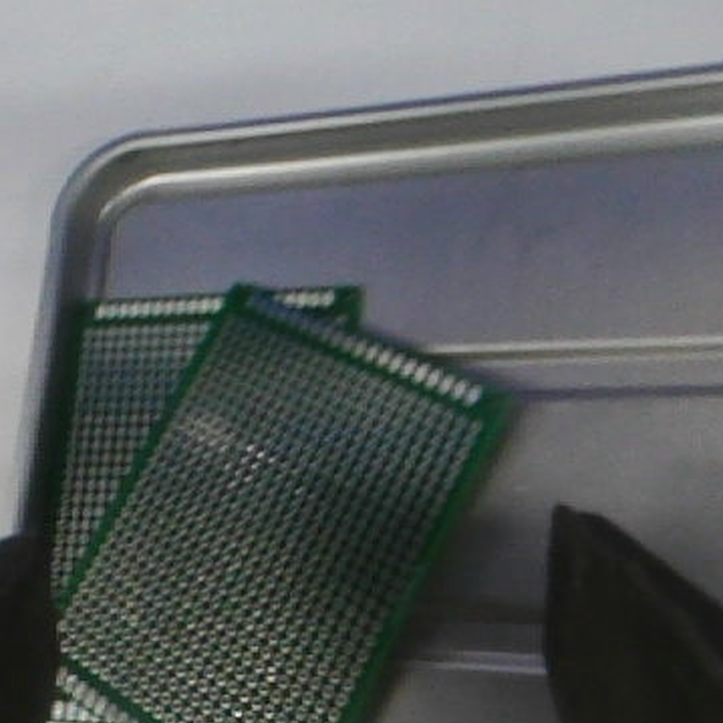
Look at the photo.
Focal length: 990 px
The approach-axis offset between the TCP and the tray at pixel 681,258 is 7.0 centimeters.
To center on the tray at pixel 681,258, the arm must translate right.
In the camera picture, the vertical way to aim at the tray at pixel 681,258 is up.
